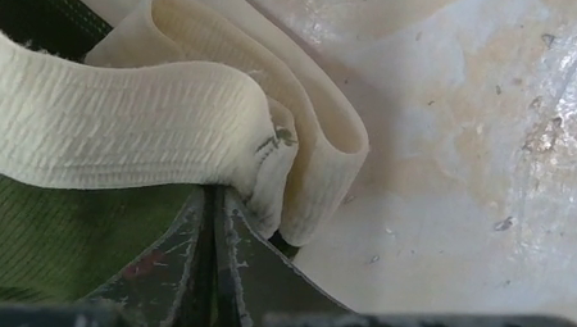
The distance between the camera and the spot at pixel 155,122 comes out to 4.5 in.
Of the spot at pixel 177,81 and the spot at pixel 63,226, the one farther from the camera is the spot at pixel 63,226.
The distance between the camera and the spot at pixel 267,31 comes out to 5.2 in.
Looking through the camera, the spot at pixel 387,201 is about 5.7 in away.
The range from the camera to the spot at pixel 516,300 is 5.7 in.
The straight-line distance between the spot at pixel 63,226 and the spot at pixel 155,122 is 2.0 in.
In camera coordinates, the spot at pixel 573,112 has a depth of 5.1 in.
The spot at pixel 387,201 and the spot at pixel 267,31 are 2.1 in apart.
